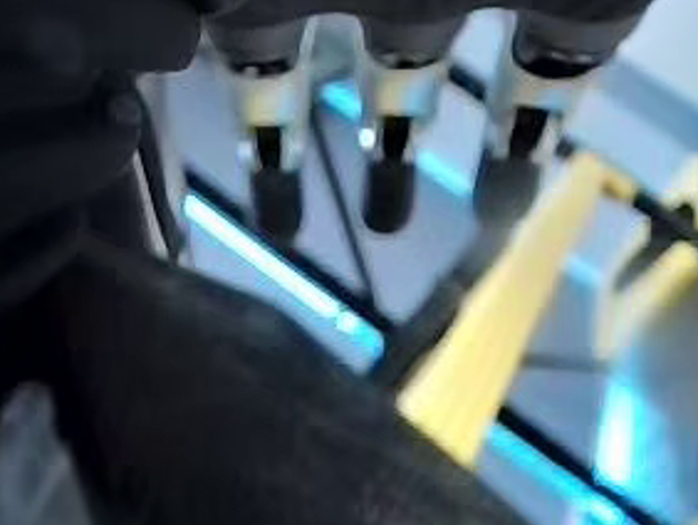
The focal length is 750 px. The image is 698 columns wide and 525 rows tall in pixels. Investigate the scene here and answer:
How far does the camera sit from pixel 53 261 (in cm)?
7.1

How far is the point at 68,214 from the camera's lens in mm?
72

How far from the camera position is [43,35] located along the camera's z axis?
0.06 meters

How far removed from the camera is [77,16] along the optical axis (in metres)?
0.06

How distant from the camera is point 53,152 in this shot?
6.3cm

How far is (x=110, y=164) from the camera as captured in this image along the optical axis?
6.9cm

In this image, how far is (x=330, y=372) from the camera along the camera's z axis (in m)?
0.09
